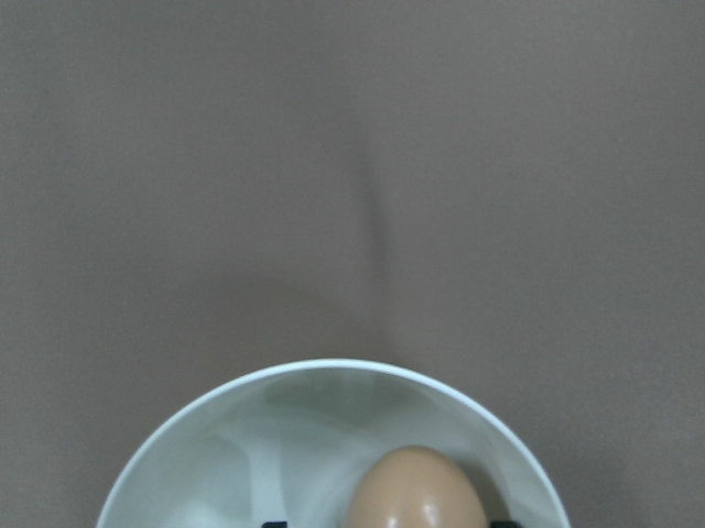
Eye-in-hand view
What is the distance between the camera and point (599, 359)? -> 172 mm
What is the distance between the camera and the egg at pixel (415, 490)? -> 139 mm
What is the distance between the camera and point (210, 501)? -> 159 mm
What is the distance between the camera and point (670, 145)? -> 169 mm
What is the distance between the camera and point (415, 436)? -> 160 mm
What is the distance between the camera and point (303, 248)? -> 169 mm
